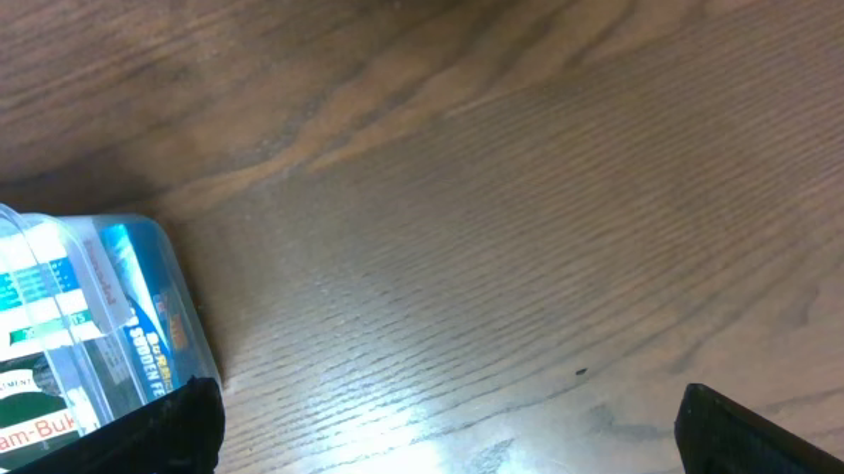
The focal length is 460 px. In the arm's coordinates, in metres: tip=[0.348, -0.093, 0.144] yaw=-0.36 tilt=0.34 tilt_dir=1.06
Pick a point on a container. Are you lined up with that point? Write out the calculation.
Container: at (102, 337)
Spot straight below the gripper: (435, 286)
Error right in the image ≈ -0.143 m
Error up in the image ≈ -0.012 m
Image right, in the arm's axes = (cos(yaw), sin(yaw)) = (cos(-0.36), sin(-0.36)) = (0.936, -0.352)
Image up, in the arm's axes = (-sin(yaw), cos(yaw)) = (0.352, 0.936)
Move = error right × image right + error up × image up = -0.143 × (0.936, -0.352) + (-0.012) × (0.352, 0.936) = (-0.138, 0.039) m
New position = tip + move = (0.348, -0.093) + (-0.138, 0.039) = (0.210, -0.054) m
Length of the move = √((-0.138)² + 0.039²) = 0.143 m
Lined up (within 0.02 m)? 0.143 ≥ 0.02, so no
